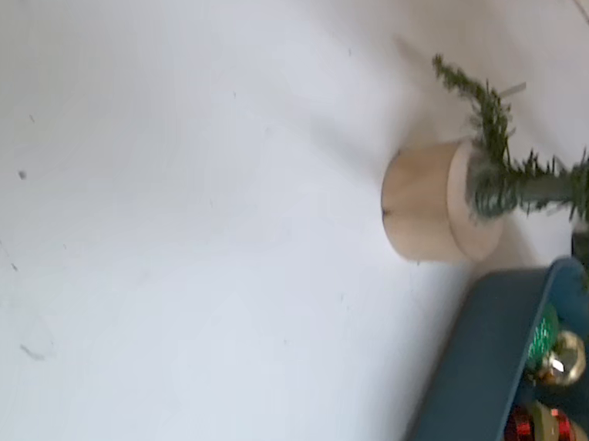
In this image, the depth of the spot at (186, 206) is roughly 0.253 m.
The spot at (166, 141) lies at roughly 0.248 m from the camera.
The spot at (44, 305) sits 0.202 m from the camera.
